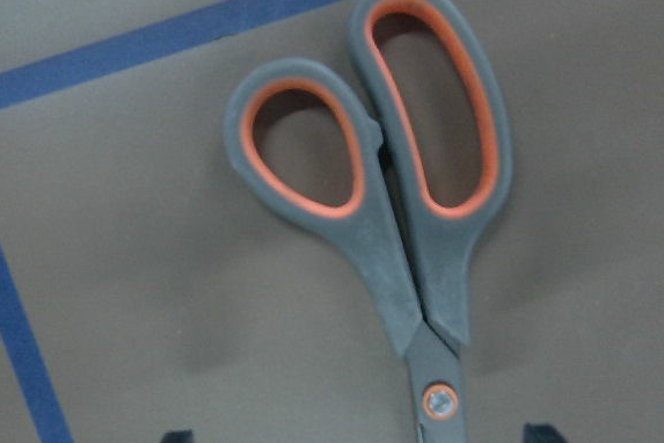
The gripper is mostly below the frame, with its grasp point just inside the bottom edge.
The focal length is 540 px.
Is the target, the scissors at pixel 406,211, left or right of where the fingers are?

Right.

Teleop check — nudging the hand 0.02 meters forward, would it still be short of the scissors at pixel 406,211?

No.

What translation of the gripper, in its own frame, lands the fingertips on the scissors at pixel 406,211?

Right by 0.015 meters / up by 0.068 meters / forward by 0.009 meters.

